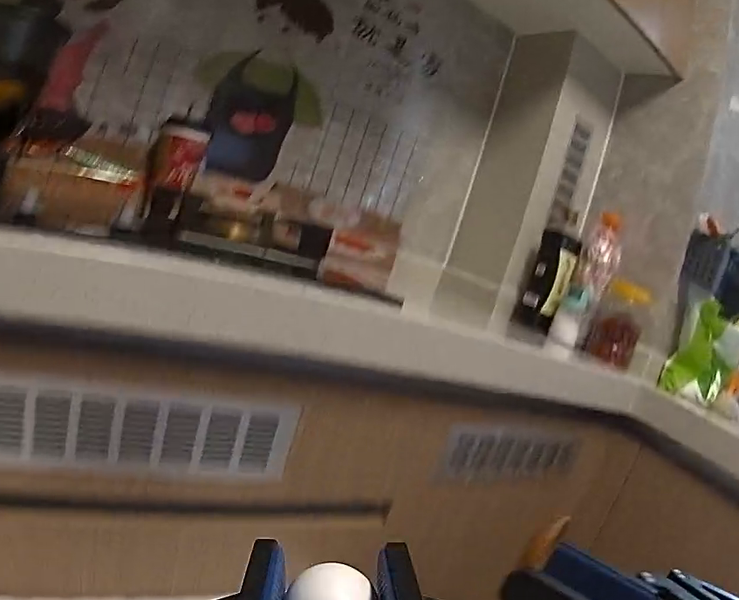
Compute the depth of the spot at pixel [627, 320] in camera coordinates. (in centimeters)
98.6 cm
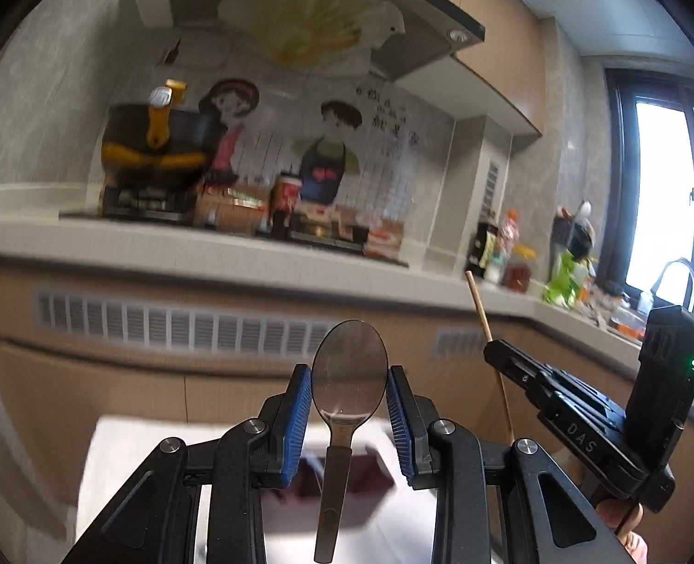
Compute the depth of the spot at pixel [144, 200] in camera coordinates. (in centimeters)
47.6 cm
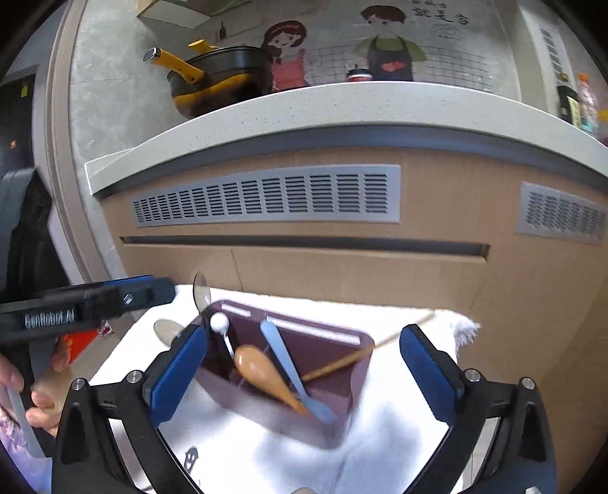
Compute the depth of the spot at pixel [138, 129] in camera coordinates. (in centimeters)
59.3 cm
